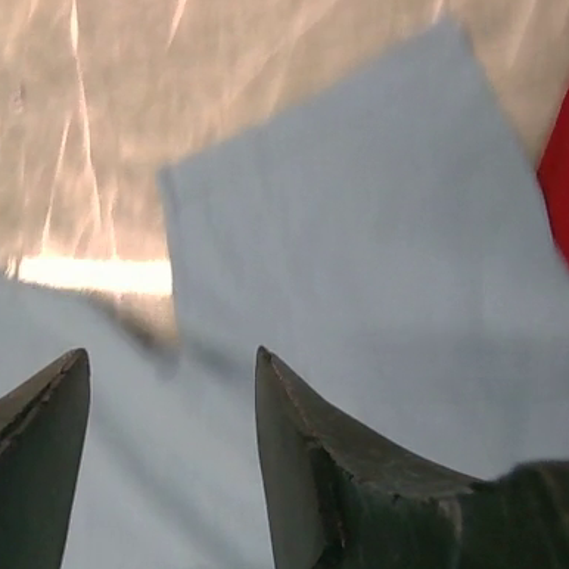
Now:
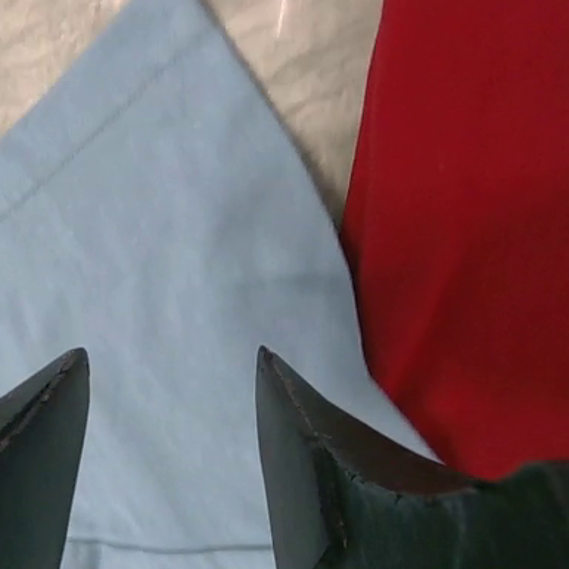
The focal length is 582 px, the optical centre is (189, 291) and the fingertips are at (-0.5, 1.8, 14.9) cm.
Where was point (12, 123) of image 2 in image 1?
[313, 95]
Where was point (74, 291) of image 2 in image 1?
[334, 207]
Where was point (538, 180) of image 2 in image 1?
out of view
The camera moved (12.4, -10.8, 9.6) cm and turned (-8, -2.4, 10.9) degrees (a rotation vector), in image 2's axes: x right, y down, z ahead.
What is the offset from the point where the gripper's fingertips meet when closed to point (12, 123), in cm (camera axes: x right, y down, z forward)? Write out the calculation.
Same point in image 1: (313, 95)
Lens distortion: small
With the camera's turn undone = (313, 95) rotated by (8, 2.4, -10.9) degrees = (297, -27)
Shift in x = 297 - 12 = 285 px
Pixels from centre = 297 - 189 = 108 px
Depth = (focal length * move right - pixels from centre * move ahead) / shift = (582 * 12.4 - 108 * 9.6) / 285 = (7216.8 - 1036.8) / 285 = 6180 / 285 = 21.7 cm
Right of the camera = (x - centre x) * depth / focal length = (12 - 189) * 21.7 / 582 = -6.6 cm
Down from the camera = (y - centre y) * depth / focal length = (123 - 291) * 21.7 / 582 = -6.3 cm
From the fingertips = (right, down, depth) - fingertips = (-6.6, -6.3, 21.7) - (-0.5, 1.8, 14.9) = (-6.1, -8.1, 6.8) cm
Is that point where the fingertips would close? no
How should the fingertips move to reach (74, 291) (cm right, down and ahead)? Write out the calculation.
Same point in image 1: (334, 207)
Lens distortion: small
With the camera's turn undone = (334, 207) rotated by (8, 2.4, -10.9) degrees = (338, 91)
Shift in x = 338 - 74 = 264 px
Pixels from centre = 338 - 189 = 149 px
Depth = (focal length * move right - pixels from centre * move ahead) / shift = (582 * 12.4 - 149 * 9.6) / 264 = (7216.8 - 1430.4) / 264 = 5786.4 / 264 = 21.9 cm
Right of the camera = (x - centre x) * depth / focal length = (74 - 189) * 21.9 / 582 = -4.3 cm
Down from the camera = (y - centre y) * depth / focal length = (291 - 291) * 21.9 / 582 = 0.0 cm
From the fingertips = (right, down, depth) - fingertips = (-4.3, 0.0, 21.9) - (-0.5, 1.8, 14.9) = (-3.8, -1.8, 7.0) cm
Is that point where the fingertips would close? no
